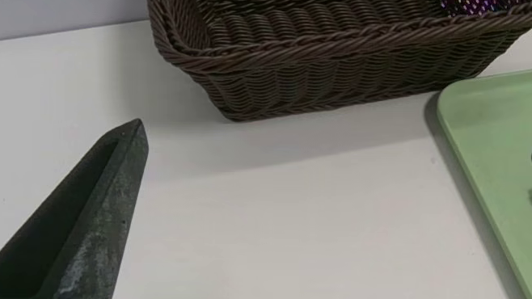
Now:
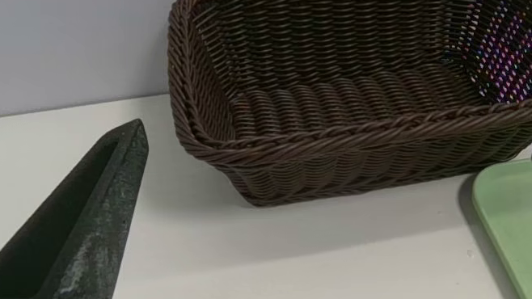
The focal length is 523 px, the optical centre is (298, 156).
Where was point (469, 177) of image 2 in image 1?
[435, 93]
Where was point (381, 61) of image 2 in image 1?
out of view
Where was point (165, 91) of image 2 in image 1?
[145, 14]
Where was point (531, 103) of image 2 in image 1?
[490, 14]
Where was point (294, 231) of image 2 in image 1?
[270, 143]
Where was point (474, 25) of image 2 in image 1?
out of view
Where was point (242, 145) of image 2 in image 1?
[217, 52]
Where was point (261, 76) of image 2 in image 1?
[237, 1]
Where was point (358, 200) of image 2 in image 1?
[330, 116]
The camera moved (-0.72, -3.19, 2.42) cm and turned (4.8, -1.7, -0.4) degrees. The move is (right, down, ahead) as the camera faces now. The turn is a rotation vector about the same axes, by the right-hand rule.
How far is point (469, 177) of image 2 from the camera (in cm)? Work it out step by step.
In image 1: (435, 93)
Lens distortion: small
Without the rotation = (435, 93) rotated by (-4.8, 1.7, 0.4) degrees = (451, 138)
Disparity in y = 138 - 177 = -39 px
Pixels from centre = 138 - 156 = -18 px
Depth = (focal length × move down - pixels from centre × move ahead) / disparity = (523 × (-3.19) - (-18) × 2.42) / (-39) = (-1668.37 - (-43.56)) / (-39) = -1624.81 / (-39) = 41.7 cm
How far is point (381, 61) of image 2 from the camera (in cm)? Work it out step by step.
In image 1: out of view, so can't triangulate
Depth ≈ 50.3 cm
